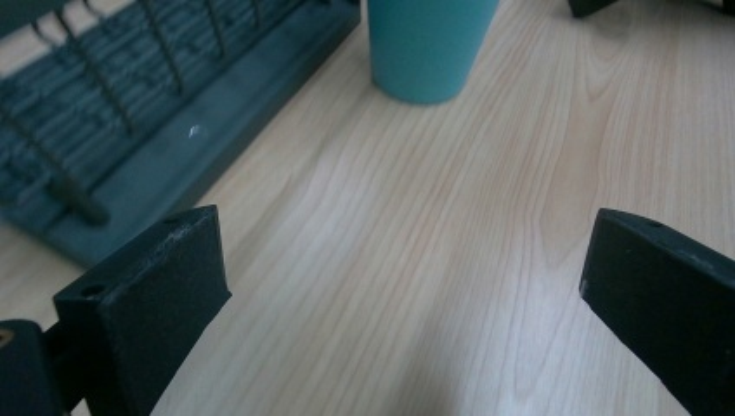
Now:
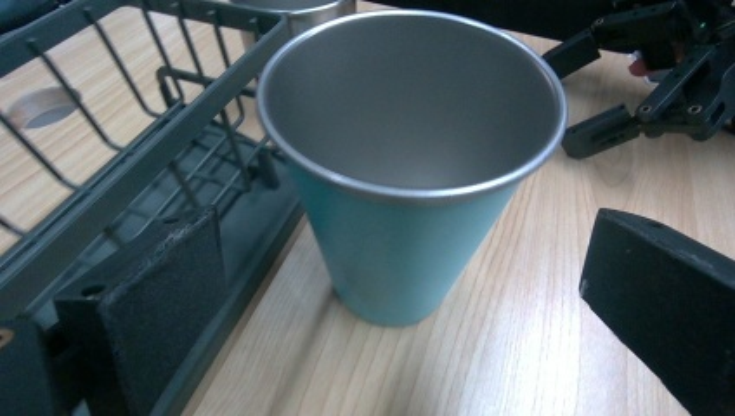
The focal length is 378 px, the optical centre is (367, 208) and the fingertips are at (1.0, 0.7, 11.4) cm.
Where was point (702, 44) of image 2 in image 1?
out of view
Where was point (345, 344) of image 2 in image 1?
[376, 120]
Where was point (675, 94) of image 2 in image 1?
out of view
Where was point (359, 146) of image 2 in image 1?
out of view
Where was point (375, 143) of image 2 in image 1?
out of view
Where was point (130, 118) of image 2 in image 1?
out of view
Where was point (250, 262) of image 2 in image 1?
[309, 49]
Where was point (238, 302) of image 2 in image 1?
[292, 80]
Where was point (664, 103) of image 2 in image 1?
out of view
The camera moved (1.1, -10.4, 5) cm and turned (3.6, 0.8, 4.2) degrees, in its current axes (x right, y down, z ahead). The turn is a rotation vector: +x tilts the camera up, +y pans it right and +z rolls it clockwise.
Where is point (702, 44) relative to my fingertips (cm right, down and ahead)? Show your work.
Match in image 1: out of view, so can't triangulate
Depth by eye ≈ 20.6 cm
Right of the camera ≈ 18.4 cm
Down from the camera ≈ -9.0 cm
Offset = (right, down, depth) − fingertips = (18.4, -9.0, 20.6) − (1.0, 0.7, 11.4) = (17.4, -9.7, 9.2) cm
Between the fingers? no
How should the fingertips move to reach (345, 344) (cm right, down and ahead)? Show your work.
Match in image 1: (376, 120)
Lens distortion: small
Without the rotation = (376, 120) rotated by (-3.6, -0.8, -4.2) degrees = (365, 144)
Disparity in y = 144 − 344 = -200 px
Pixels from centre = 144 − 208 = -64 px
Depth = (focal length × move down − pixels from centre × move ahead) ÷ disparity = (378 × (-10.4) − (-64) × 5) ÷ (-200) = (-3931.2 − (-320)) ÷ (-200) = -3611.2 ÷ (-200) = 18.1 cm
Right of the camera = (x − centre x) × depth ÷ focal length = (345 − 367) × 18.1 ÷ 378 = -1.1 cm
Down from the camera = (y − centre y) × depth ÷ focal length = (344 − 208) × 18.1 ÷ 378 = 6.5 cm
Offset = (right, down, depth) − fingertips = (-1.1, 6.5, 18.1) − (1.0, 0.7, 11.4) = (-2.1, 5.8, 6.7) cm
Between the fingers? no
